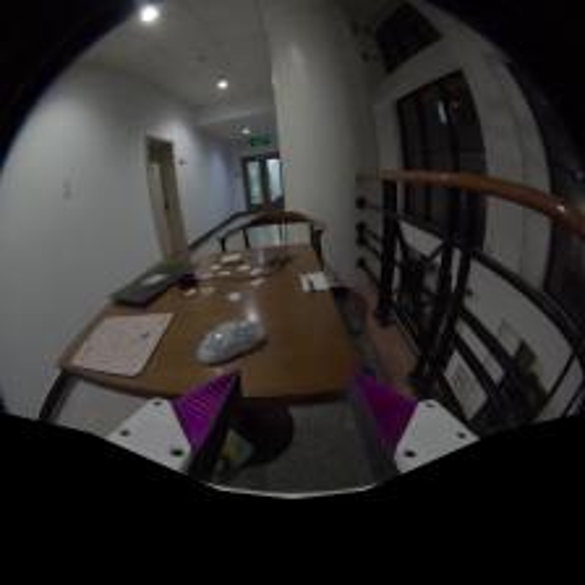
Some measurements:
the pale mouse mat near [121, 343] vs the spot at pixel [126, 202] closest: the pale mouse mat near [121, 343]
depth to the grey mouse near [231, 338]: 0.373 m
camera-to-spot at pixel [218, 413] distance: 0.096 m
